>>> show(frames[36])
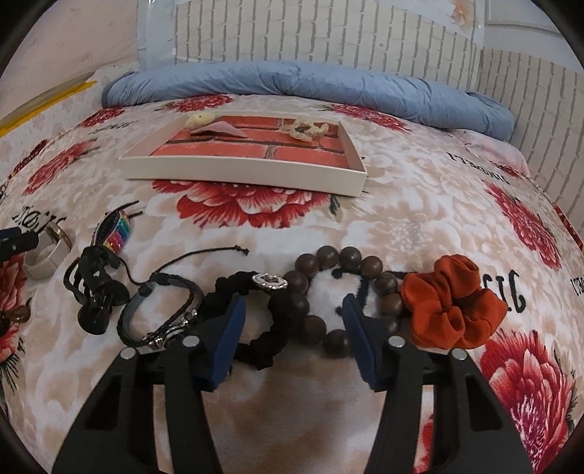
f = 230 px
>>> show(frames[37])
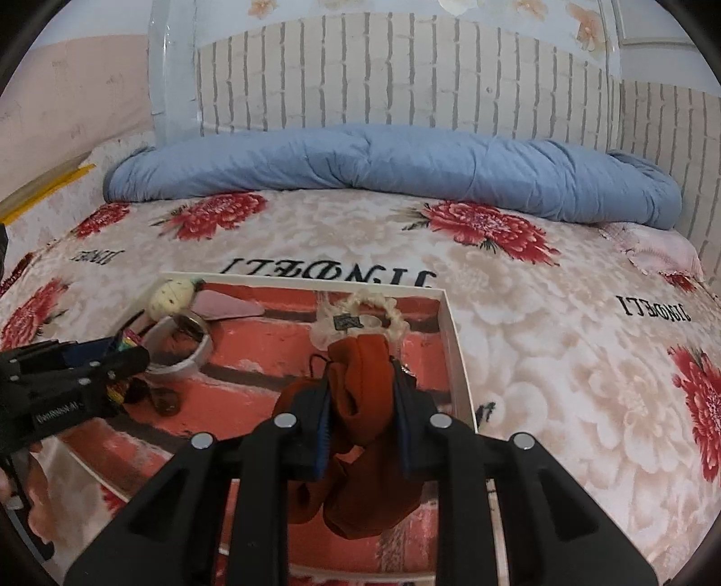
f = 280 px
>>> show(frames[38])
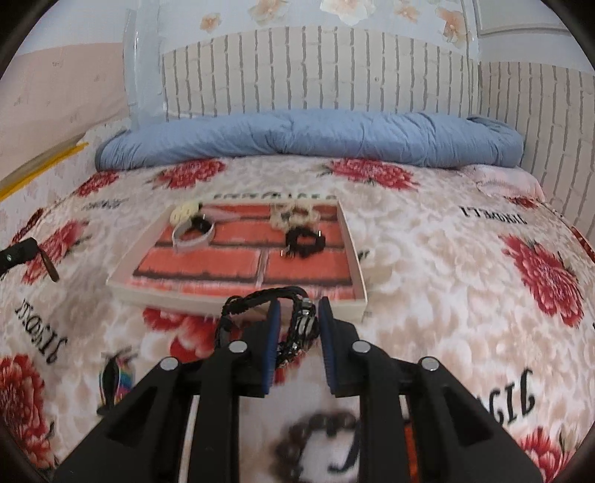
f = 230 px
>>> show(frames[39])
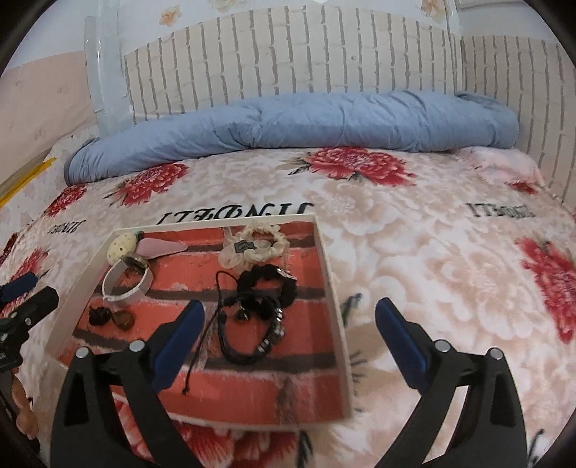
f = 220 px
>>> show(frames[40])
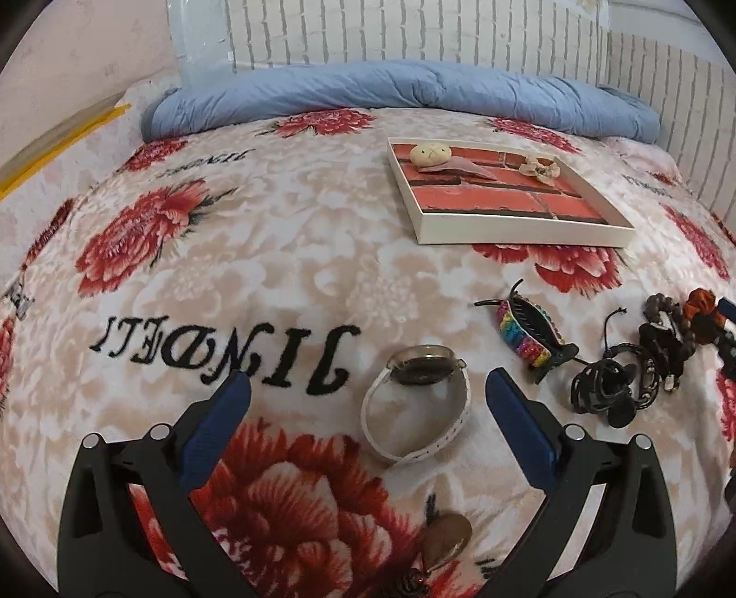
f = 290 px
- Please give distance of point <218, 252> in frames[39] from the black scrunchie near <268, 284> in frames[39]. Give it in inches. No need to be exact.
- 4 inches
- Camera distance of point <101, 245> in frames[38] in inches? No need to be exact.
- 14 inches
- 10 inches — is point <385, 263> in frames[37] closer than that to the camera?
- no
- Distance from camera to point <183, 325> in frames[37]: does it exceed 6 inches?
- yes
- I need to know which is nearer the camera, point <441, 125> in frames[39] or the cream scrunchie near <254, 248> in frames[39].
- the cream scrunchie near <254, 248> in frames[39]
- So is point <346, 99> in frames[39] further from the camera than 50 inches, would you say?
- no
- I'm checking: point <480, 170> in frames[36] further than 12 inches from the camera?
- yes
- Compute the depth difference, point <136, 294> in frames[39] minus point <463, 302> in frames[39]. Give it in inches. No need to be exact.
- 1 inch
